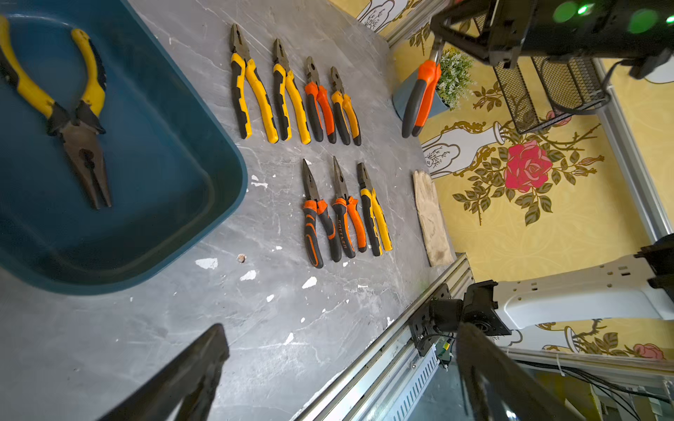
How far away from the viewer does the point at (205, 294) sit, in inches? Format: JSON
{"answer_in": 9.7}
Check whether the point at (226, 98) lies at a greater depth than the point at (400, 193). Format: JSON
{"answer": false}
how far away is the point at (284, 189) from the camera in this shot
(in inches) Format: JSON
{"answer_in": 13.8}
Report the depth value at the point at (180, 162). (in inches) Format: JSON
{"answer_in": 10.2}
